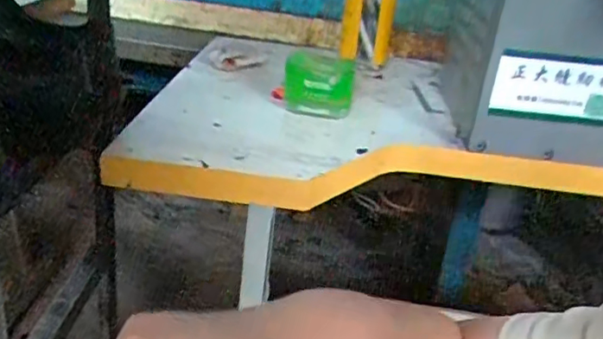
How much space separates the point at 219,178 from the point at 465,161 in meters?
0.305

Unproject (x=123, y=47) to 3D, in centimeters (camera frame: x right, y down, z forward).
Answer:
(-37.0, -25.4, 115.7)

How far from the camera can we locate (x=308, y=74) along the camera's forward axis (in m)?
0.719

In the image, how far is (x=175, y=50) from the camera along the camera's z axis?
117.5 centimetres

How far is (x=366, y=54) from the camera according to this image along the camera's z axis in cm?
110.7

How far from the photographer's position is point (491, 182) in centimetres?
71.1

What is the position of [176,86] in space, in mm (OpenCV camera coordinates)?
(-177, -118, 793)

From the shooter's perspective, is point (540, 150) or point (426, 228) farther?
point (426, 228)

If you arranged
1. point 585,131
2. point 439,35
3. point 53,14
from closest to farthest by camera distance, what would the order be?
point 585,131
point 439,35
point 53,14

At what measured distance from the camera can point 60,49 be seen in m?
0.688

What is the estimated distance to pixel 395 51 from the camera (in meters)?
1.070

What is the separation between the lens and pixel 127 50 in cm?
115.8

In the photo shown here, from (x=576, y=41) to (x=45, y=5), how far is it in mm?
1105

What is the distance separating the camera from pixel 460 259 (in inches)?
33.27

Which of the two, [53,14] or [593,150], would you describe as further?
[53,14]

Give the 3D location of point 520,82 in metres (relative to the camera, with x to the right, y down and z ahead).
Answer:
(0.246, -0.098, 0.628)

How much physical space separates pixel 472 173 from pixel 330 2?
49.7 centimetres

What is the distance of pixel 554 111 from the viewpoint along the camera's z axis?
0.650 meters

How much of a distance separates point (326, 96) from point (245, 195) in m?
0.200

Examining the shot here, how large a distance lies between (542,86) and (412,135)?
17.6 cm

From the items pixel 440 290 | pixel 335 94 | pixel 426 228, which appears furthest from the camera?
pixel 440 290

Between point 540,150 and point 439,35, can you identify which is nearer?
point 540,150

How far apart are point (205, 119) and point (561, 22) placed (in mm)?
472
